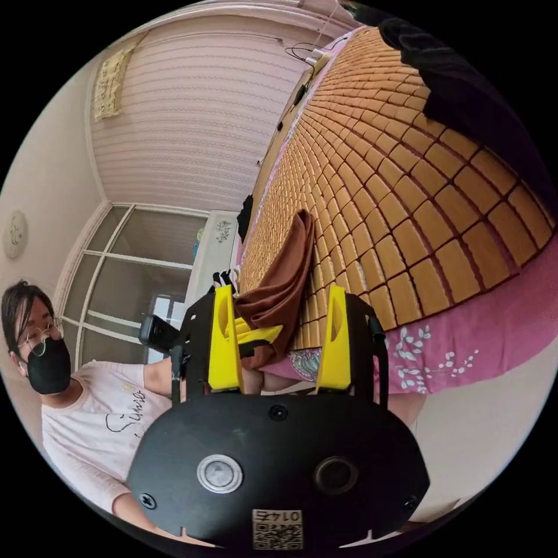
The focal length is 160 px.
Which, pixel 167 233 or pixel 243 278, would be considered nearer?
pixel 243 278

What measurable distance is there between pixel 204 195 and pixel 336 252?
8.304 ft

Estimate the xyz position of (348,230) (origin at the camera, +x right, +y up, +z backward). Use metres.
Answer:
(0.091, 0.074, -0.200)

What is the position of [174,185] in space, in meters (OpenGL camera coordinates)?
(-1.539, 1.442, -1.807)

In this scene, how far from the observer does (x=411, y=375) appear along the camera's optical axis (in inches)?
4.29

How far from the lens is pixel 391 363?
125mm

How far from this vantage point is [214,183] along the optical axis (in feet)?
6.260

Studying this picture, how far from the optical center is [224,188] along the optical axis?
6.511 ft

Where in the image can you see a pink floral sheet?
[442,355]

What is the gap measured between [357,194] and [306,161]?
30.0cm

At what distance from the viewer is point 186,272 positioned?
6.646 ft

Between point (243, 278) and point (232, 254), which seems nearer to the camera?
point (243, 278)

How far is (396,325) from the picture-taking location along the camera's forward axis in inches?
4.65

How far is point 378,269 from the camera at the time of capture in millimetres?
147

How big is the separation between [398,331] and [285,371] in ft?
1.020

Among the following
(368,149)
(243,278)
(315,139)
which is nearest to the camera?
(368,149)

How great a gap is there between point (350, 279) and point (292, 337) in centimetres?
18.4

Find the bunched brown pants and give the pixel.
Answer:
[285, 261]

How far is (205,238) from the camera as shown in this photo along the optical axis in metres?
2.048
